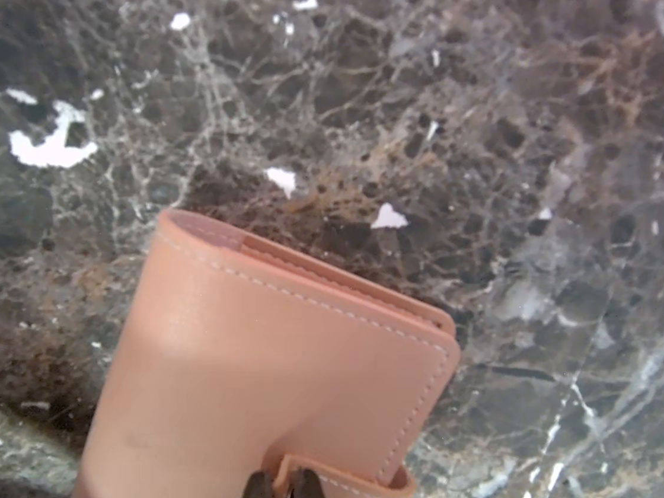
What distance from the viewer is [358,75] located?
9.7 cm

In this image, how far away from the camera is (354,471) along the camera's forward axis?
0.095 m

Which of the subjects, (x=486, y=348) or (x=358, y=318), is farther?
(x=486, y=348)

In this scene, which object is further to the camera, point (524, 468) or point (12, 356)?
point (524, 468)

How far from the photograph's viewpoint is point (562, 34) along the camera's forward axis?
0.101 meters

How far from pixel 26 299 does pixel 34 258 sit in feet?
0.035

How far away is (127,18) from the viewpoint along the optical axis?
0.088 meters

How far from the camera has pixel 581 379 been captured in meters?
0.118

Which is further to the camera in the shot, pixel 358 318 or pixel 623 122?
pixel 623 122

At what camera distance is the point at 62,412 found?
101mm

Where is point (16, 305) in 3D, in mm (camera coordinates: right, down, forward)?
(-84, 14, 95)

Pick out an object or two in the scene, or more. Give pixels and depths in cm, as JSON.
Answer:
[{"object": "tan card holder", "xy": [257, 364], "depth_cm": 8.4}]

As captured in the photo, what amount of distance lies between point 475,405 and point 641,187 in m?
0.066

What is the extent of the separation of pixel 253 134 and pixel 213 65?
0.68 inches

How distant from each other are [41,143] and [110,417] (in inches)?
2.53

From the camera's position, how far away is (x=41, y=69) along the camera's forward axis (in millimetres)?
87

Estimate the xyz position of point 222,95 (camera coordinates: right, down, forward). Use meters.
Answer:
(-0.027, -0.034, 0.094)

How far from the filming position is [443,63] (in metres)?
0.099
